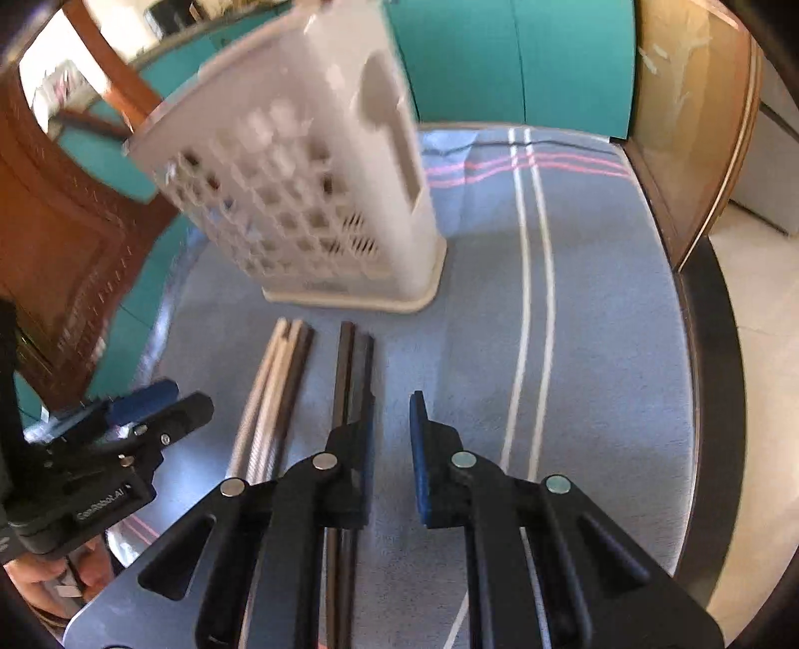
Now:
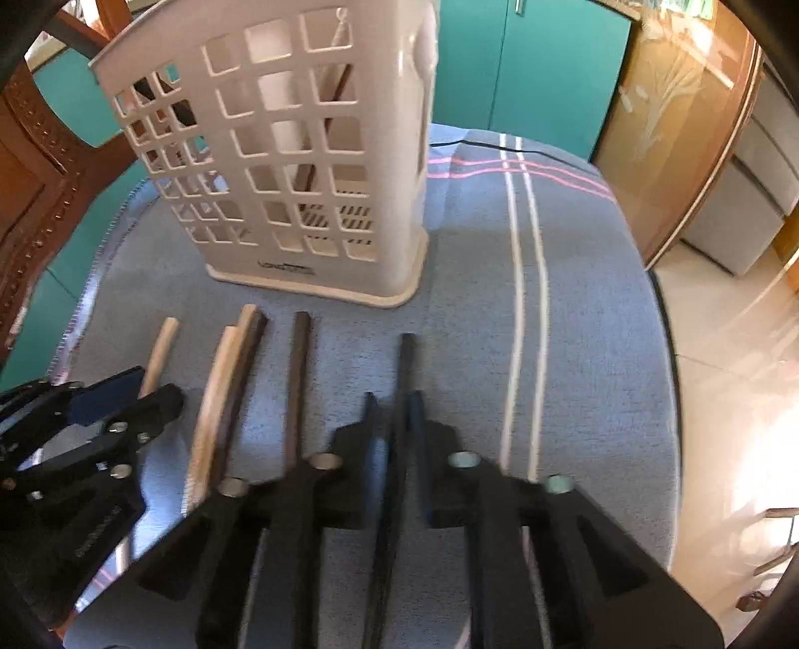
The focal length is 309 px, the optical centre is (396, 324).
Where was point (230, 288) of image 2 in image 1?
[283, 308]
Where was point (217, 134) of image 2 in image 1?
[242, 193]
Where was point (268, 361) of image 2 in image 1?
[316, 366]
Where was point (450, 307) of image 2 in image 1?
[464, 307]
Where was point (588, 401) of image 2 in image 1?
[594, 386]
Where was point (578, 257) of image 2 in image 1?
[587, 244]
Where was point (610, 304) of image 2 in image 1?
[621, 287]
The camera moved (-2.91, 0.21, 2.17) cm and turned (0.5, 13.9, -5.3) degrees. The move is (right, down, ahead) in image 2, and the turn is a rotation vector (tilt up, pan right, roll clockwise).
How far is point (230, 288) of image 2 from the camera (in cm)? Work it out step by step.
Same point in image 1: (283, 308)
Lens distortion: too large to triangulate
Depth by eye ≈ 16.2 cm
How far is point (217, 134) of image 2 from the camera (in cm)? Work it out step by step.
Same point in image 1: (242, 193)
Lens distortion: too large to triangulate
Depth by eye ≈ 8.0 cm
